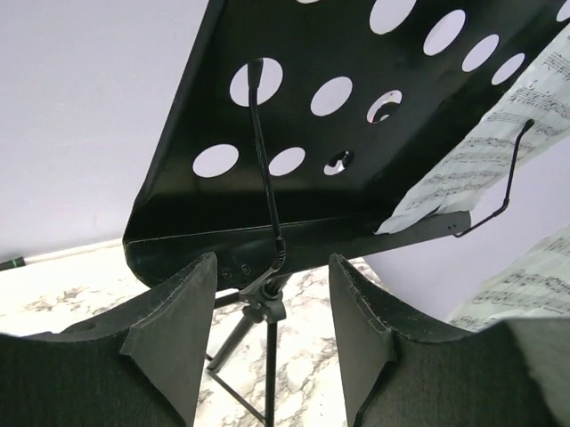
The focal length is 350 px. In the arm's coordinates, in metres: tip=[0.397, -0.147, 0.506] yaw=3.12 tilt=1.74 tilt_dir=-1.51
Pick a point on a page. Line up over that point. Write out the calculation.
Page: pixel (454, 186)
Spot straight below the gripper: below the picture
Offset right in the picture ≈ 0.188 m
Offset up in the picture ≈ 0.179 m
Picture right, in the arm's axes = (cos(yaw), sin(yaw)) = (cos(3.12), sin(3.12)) = (-1.000, 0.022)
Picture up, in the arm's axes = (-sin(yaw), cos(yaw)) = (-0.022, -1.000)
Move = offset right × picture right + offset up × picture up = 0.188 × (-1.000, 0.022) + 0.179 × (-0.022, -1.000) = (-0.192, -0.175) m
Goal = tip + move = (0.397, -0.147) + (-0.192, -0.175) = (0.205, -0.322) m
Length of the move = √((-0.192)² + (-0.175)²) = 0.260 m
Lined up to begin with (within 0.02 m)? 0.260 ≥ 0.02, so no
